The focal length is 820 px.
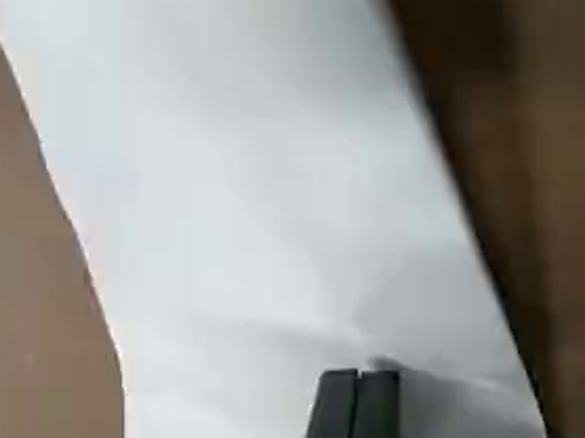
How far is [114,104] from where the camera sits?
0.660ft

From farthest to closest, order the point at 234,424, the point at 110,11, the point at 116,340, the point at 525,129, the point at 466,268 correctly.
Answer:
the point at 116,340
the point at 234,424
the point at 110,11
the point at 466,268
the point at 525,129

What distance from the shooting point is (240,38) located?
6.24 inches

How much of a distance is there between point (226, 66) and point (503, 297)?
0.07 meters

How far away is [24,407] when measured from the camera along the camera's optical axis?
33.4 cm

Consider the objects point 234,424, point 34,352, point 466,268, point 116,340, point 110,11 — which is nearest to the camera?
point 466,268

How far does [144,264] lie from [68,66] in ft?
0.18

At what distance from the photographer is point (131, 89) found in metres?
0.19

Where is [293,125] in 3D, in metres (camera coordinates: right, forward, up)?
(0.000, 0.157, 0.018)

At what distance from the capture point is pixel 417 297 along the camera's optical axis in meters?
0.15

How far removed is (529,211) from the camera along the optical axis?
4.92 inches

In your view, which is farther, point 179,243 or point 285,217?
point 179,243

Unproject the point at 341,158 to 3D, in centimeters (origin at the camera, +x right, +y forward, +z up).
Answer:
(0.9, 15.2, 1.1)

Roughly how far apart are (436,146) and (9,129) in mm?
162

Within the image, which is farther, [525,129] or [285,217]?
[285,217]

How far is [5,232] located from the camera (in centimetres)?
28.5

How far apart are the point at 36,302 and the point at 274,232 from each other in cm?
14.0

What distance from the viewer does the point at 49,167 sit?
241 millimetres

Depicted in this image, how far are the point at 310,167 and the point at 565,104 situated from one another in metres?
0.06

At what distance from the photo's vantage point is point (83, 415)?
0.967ft

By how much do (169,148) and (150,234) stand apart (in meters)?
0.03

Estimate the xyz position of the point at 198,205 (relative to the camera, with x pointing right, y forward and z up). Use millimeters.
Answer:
(-21, 191, 3)

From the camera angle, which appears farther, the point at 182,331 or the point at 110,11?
the point at 182,331
